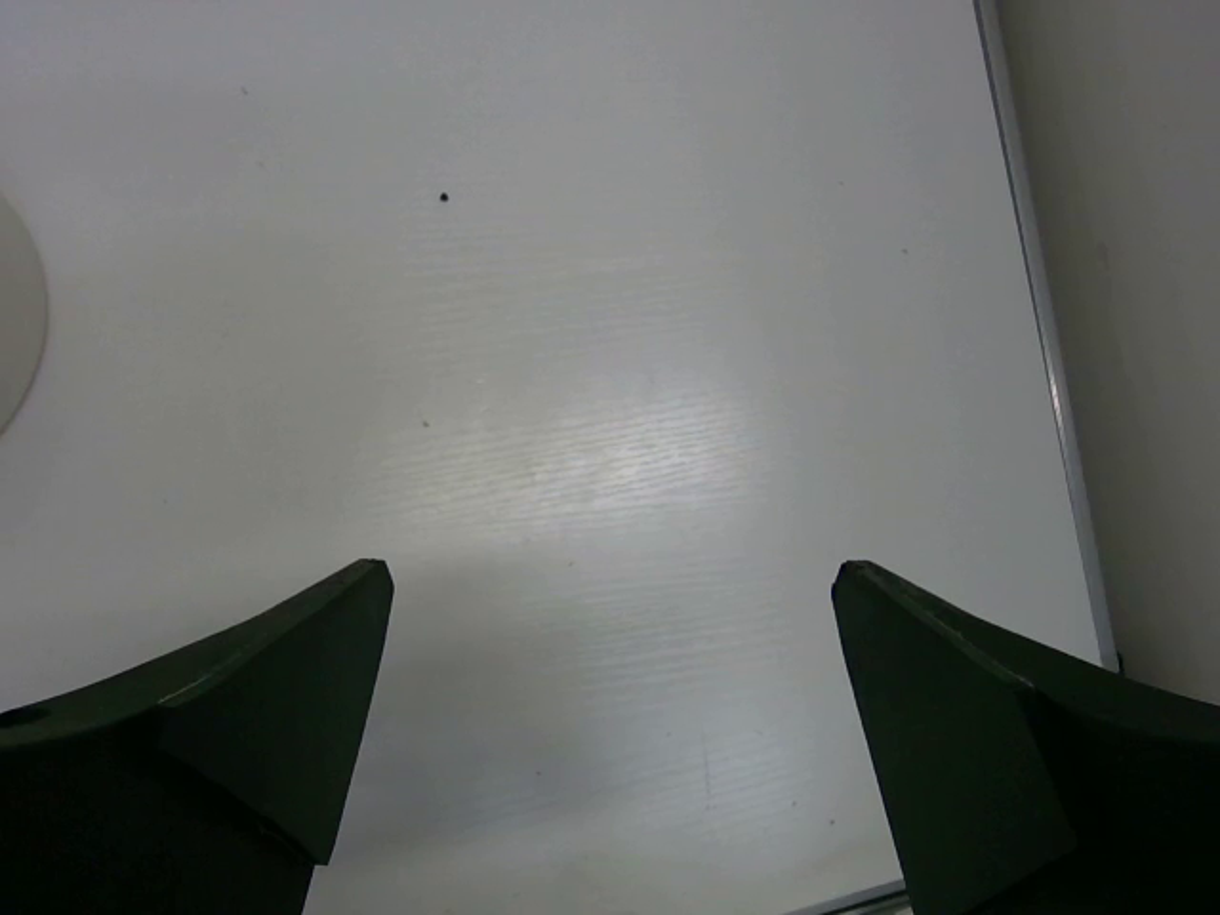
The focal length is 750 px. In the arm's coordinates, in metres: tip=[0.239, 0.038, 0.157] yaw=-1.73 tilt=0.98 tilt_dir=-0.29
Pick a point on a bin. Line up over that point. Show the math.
Bin: at (16, 315)
Going straight down, the gripper lands at: (538, 565)
Error right in the picture ≈ -0.189 m
Error up in the picture ≈ 0.091 m
Picture right, in the arm's axes = (cos(yaw), sin(yaw)) = (cos(-1.73), sin(-1.73)) = (-0.159, -0.987)
Picture up, in the arm's axes = (-sin(yaw), cos(yaw)) = (0.987, -0.159)
Move = error right · picture right + error up · picture up = -0.189 · (-0.159, -0.987) + 0.091 · (0.987, -0.159) = (0.120, 0.172) m
Target = tip + move = (0.239, 0.038) + (0.120, 0.172) = (0.359, 0.210) m
Length of the move = √(0.120² + 0.172²) = 0.210 m
Lined up to begin with (within 0.02 m)? 0.210 ≥ 0.02, so no
